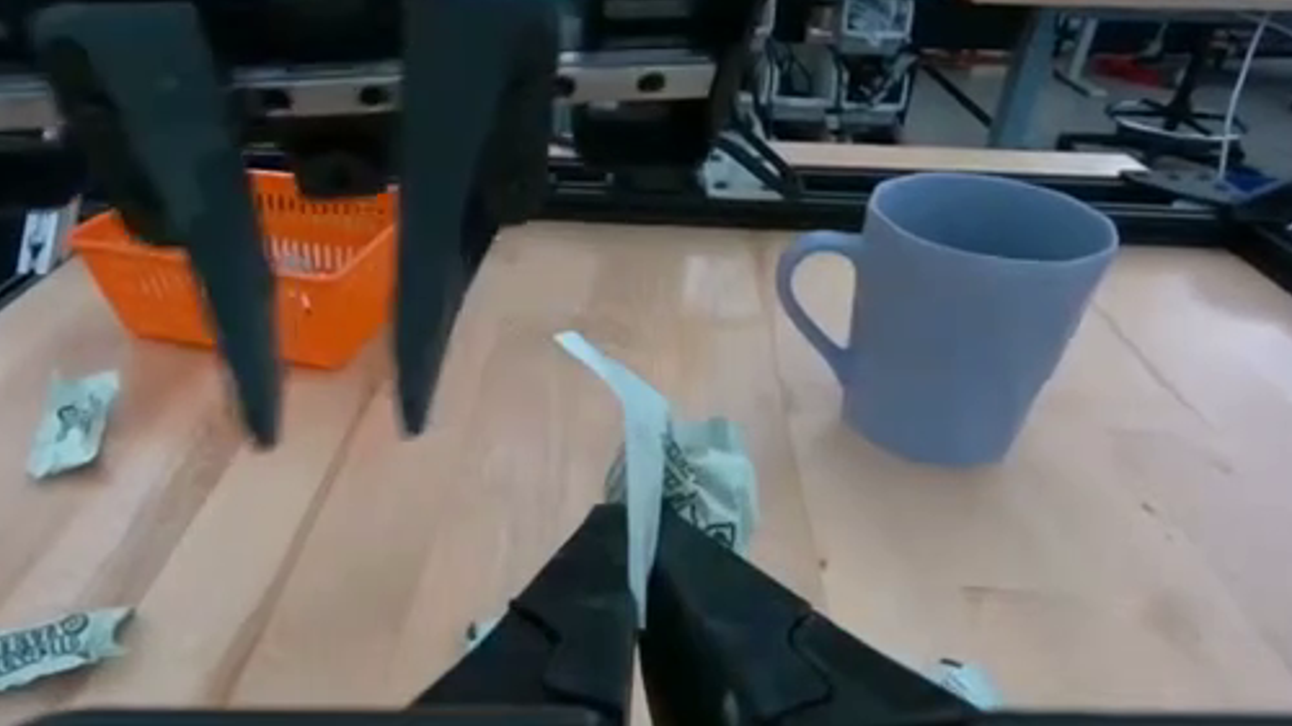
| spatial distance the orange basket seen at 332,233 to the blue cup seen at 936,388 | 12.7 inches |
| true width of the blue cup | 4.1 inches |
